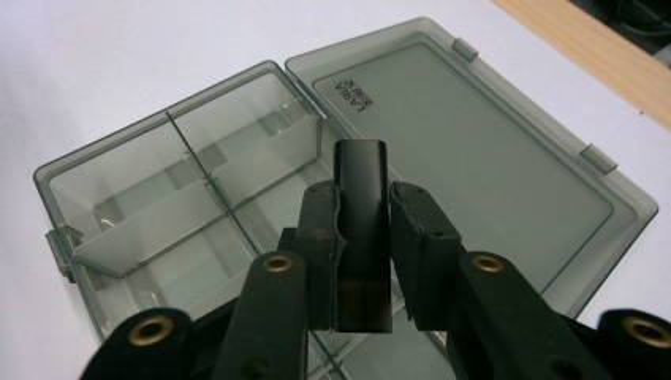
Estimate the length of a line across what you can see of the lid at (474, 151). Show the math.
True size: about 22.4 cm
Edge pixels: (341, 43), (615, 265)
Apparent size = sqrt((615 - 341)^2 + (265 - 43)^2) = 353 px
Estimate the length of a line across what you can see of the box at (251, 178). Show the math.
True size: about 31.3 cm
Edge pixels: (39, 189), (612, 162)
Apparent size = sqrt((612 - 39)^2 + (189 - 162)^2) = 574 px
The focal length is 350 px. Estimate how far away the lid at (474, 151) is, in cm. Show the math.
Distance = focal length * true size / apparent size = 350 * 22.4 / 353 = 22.2 cm
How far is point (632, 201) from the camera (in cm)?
20.5
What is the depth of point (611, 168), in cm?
21.2
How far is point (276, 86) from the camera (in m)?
0.20
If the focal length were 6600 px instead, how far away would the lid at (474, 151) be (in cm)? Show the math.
Distance = focal length * true size / apparent size = 6600 * 22.4 / 353 = 418.8 cm
